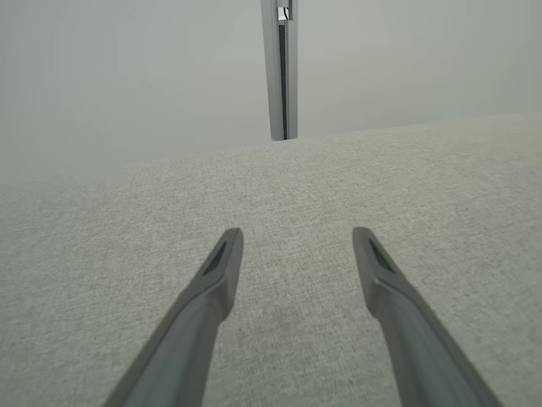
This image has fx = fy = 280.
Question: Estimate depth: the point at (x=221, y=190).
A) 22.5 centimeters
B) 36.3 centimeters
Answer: A)

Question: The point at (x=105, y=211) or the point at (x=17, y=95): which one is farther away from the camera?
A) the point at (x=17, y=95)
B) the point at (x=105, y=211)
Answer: A)

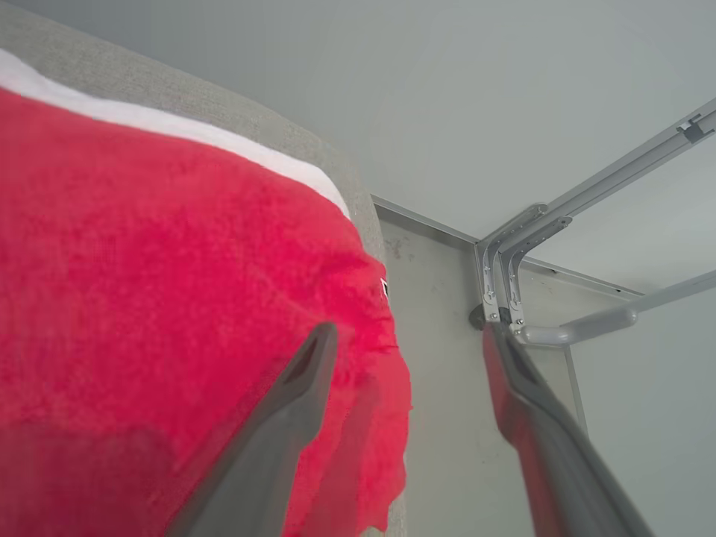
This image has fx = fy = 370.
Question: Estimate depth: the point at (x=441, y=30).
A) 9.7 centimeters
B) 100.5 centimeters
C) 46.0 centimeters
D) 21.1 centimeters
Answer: C)

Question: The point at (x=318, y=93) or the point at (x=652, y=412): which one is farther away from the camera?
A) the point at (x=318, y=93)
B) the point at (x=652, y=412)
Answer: B)

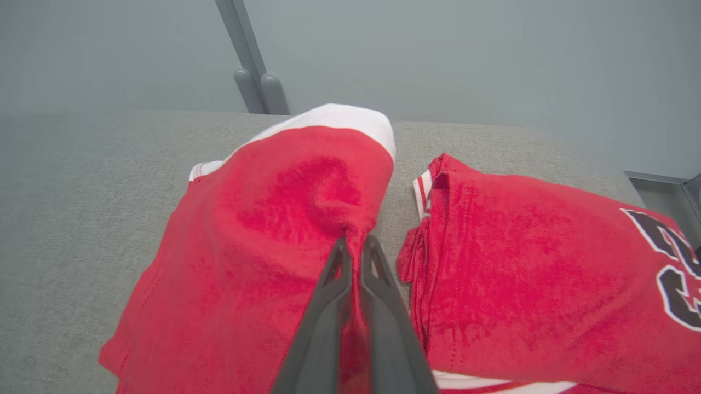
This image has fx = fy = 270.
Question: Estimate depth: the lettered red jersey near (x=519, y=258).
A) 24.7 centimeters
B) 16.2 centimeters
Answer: B)

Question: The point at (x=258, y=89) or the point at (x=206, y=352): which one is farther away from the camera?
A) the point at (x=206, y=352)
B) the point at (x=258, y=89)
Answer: B)

